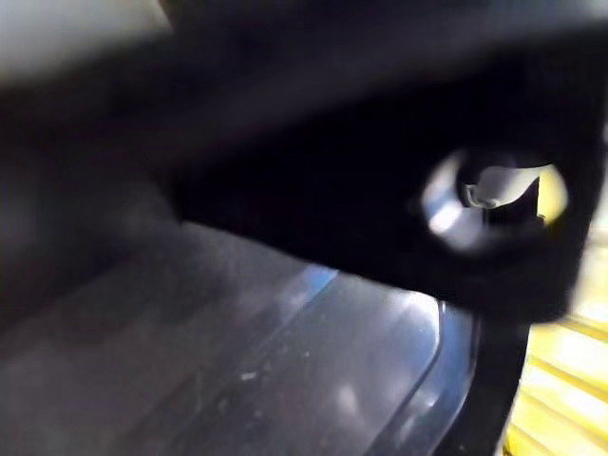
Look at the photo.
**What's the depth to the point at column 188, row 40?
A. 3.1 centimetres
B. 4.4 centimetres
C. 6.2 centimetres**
C

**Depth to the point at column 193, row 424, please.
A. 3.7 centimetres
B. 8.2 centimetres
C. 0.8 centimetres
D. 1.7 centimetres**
B

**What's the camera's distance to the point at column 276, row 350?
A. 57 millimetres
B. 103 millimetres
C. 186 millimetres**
B

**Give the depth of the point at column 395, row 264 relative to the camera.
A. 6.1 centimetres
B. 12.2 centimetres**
A

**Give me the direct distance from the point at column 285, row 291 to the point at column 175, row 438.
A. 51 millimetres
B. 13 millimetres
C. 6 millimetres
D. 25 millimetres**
A

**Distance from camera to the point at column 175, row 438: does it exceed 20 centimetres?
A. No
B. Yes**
A

